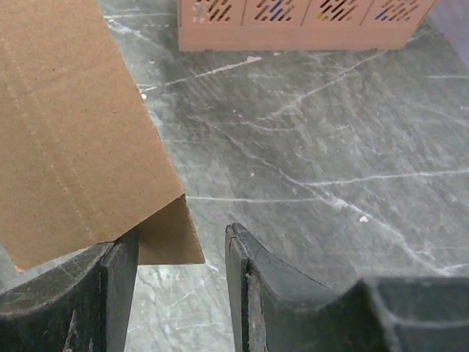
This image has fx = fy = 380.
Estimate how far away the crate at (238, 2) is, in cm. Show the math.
Actual size ≈ 32.3 cm
Opposite edges: (178, 3), (434, 3)
Apparent size = 434 - 178 = 256 px
Distance = focal length · actual size / apparent size = 380 · 32.3 / 256 = 47.9 cm
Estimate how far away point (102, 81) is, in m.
0.115
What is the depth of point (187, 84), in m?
0.510
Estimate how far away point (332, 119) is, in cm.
49.6
